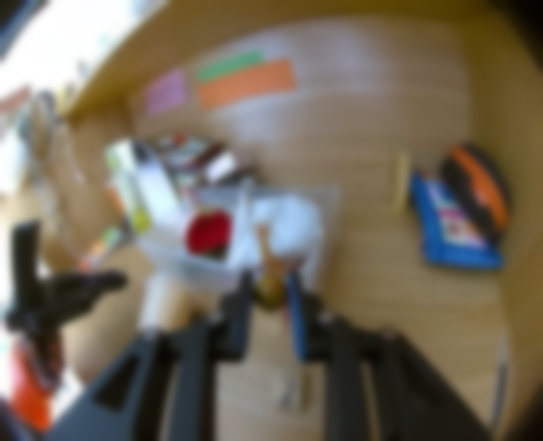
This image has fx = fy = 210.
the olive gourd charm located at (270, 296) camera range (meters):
0.100
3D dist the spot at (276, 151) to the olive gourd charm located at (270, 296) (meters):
0.344
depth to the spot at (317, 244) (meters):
0.181
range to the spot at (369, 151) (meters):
0.323
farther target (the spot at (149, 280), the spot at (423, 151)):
spot at (423, 151)
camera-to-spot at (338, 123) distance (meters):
0.316
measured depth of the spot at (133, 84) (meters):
0.343
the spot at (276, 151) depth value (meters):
0.392
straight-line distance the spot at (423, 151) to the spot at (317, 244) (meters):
0.285
